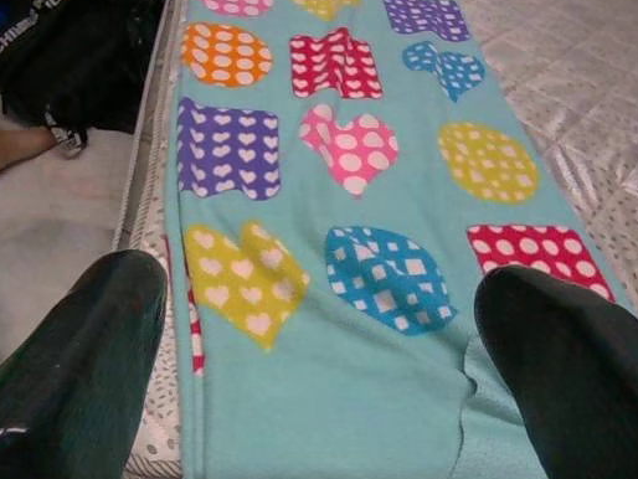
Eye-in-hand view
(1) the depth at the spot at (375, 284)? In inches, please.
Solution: Approximately 18.0 inches
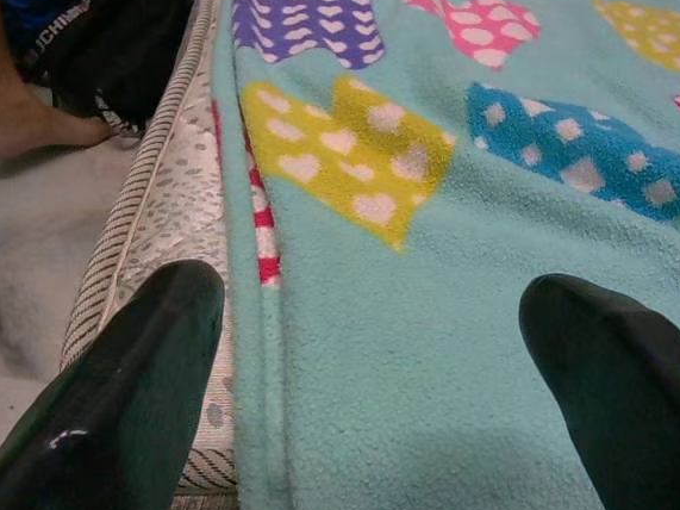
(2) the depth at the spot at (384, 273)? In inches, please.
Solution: Approximately 7.8 inches
